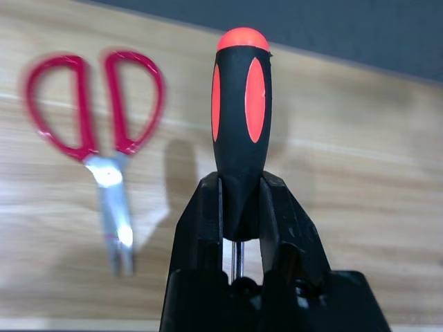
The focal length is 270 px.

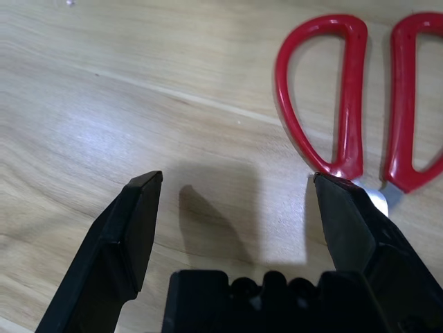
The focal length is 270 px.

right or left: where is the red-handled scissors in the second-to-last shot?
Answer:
Left
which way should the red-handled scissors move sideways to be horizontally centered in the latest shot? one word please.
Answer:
Left
